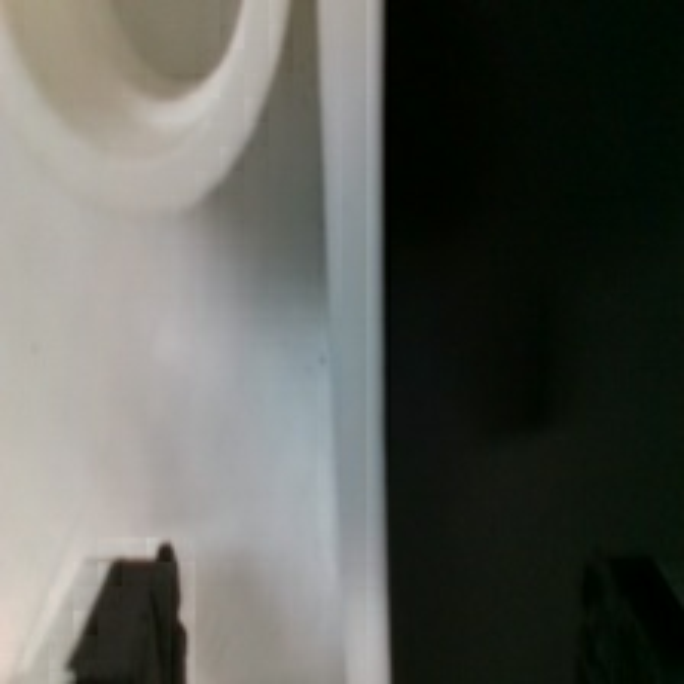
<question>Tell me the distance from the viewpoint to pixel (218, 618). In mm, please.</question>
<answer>Around 134 mm.</answer>
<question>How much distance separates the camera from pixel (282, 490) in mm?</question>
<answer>Around 127 mm.</answer>
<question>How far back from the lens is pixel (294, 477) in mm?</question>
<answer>Around 126 mm.</answer>
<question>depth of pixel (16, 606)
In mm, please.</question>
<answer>Around 129 mm.</answer>
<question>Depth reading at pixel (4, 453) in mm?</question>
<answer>Around 121 mm.</answer>
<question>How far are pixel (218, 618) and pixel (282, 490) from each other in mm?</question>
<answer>Around 29 mm.</answer>
